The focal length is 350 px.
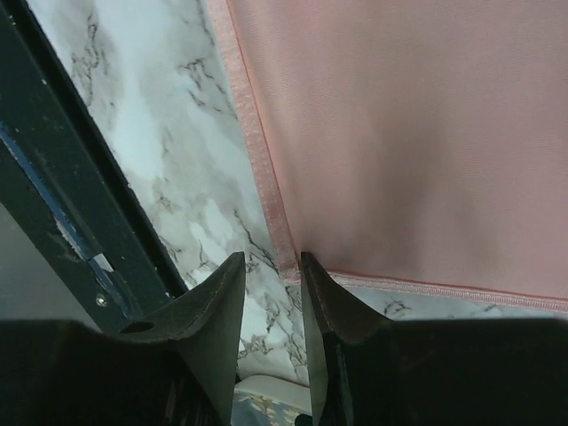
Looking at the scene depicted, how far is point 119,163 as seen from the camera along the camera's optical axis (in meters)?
0.170

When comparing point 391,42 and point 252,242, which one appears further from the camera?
point 252,242

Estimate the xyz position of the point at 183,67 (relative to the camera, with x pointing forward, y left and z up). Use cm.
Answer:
(12.4, 3.7, 5.2)

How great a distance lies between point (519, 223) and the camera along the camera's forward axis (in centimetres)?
10.6

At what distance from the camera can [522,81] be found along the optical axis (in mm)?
85

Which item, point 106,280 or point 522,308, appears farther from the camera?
point 106,280

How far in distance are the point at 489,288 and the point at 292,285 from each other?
0.082m

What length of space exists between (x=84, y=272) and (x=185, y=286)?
0.312ft

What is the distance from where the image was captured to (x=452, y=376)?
1.20 inches

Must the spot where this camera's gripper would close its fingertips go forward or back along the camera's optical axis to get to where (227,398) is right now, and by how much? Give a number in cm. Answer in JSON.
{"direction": "back", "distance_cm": 5.1}

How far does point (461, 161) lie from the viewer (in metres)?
0.103

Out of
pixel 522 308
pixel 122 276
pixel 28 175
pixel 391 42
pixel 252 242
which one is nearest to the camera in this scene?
pixel 391 42

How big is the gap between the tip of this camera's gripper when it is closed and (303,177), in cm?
4.1

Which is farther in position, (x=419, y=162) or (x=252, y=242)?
(x=252, y=242)

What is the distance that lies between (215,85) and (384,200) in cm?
7.2

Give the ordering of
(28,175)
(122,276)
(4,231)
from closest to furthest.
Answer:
(28,175)
(122,276)
(4,231)

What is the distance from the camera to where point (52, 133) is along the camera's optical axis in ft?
0.592

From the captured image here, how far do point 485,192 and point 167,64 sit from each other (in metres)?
0.116

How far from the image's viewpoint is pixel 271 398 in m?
0.221

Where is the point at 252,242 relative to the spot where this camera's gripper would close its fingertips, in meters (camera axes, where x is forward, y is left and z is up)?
(0.012, 0.010, 0.007)

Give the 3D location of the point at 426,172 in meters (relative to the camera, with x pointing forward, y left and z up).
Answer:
(0.110, -0.044, 0.013)

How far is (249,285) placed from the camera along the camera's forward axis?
0.594 feet

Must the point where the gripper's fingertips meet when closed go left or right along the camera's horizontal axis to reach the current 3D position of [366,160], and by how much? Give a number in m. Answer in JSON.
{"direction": "right", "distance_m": 0.033}

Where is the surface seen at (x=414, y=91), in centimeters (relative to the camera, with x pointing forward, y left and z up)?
(9.7, -3.6, 3.4)

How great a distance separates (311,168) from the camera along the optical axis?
4.99 inches

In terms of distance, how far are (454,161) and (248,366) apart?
0.635 ft

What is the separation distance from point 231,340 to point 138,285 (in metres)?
0.157
